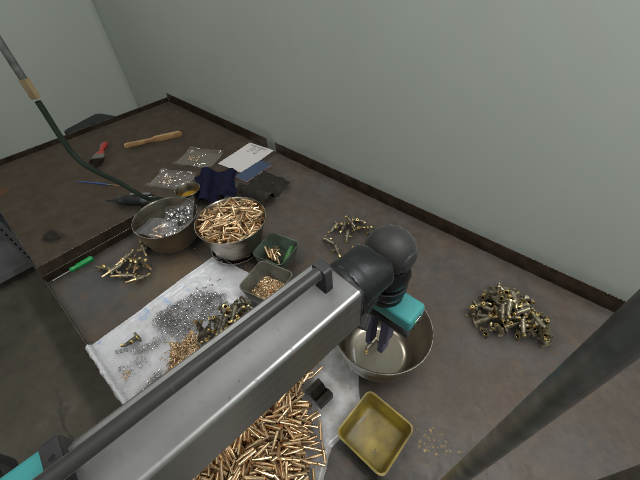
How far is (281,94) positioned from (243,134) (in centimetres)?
35.6

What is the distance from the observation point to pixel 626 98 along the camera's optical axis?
2.192 feet

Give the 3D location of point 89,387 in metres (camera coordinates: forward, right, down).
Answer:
(1.571, -1.081, 0.692)

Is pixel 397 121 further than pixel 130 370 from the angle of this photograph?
Yes

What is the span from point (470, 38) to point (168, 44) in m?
1.572

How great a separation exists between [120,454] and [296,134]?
1313 millimetres

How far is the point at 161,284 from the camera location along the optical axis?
101.2 centimetres

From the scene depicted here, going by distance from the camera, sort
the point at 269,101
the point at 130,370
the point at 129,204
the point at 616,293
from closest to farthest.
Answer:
the point at 130,370 < the point at 616,293 < the point at 129,204 < the point at 269,101

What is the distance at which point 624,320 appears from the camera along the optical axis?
12.4 centimetres

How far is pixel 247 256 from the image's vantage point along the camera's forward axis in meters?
1.050

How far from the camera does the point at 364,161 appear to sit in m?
1.251

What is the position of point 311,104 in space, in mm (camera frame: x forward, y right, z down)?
(1273, -32, -515)

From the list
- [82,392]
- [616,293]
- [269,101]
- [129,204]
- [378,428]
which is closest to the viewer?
[378,428]

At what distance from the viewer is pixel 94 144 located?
165.8 centimetres

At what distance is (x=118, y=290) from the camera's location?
3.293 ft

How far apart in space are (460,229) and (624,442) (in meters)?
0.610

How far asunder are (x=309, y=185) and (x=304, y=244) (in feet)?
1.070

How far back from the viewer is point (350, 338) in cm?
85.1

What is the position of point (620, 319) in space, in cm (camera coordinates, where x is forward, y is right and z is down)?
(12.6, 11.3, 3.0)

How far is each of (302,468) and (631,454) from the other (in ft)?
2.116

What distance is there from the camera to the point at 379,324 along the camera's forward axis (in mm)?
874

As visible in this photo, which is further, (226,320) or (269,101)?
(269,101)

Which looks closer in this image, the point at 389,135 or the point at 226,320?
the point at 226,320
